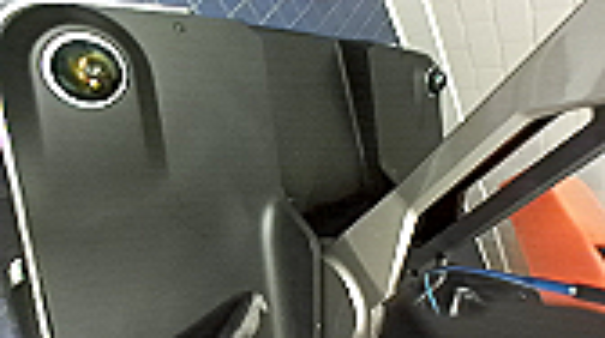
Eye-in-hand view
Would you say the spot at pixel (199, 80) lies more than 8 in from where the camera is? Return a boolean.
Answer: true
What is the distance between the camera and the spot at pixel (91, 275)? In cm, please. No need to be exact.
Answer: ~24 cm
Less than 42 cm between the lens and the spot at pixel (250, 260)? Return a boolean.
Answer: true
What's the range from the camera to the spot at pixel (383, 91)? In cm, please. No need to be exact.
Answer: ~51 cm
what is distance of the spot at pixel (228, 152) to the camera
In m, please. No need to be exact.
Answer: ~0.31 m
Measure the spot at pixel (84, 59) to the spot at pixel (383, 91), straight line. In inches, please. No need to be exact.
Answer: ~16 in
